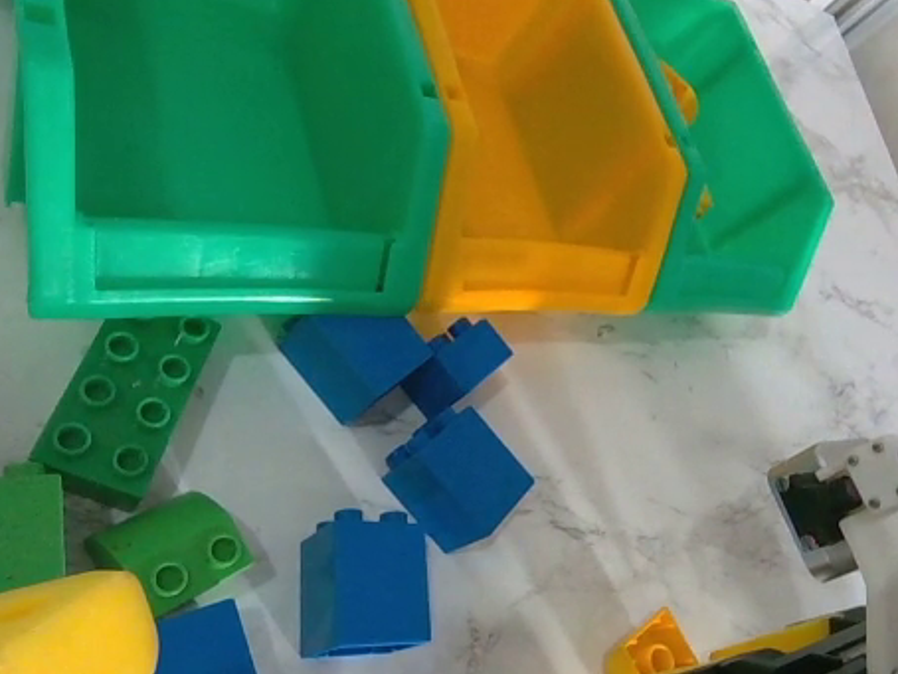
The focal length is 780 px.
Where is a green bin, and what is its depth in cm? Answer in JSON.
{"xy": [232, 135], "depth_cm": 30.3}
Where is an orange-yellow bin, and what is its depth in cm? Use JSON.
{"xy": [566, 172], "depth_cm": 37.9}
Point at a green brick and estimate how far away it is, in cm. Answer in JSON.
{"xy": [109, 429], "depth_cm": 22.3}
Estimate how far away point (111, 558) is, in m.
0.208
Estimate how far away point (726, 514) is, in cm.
39.3
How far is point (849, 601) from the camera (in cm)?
42.4
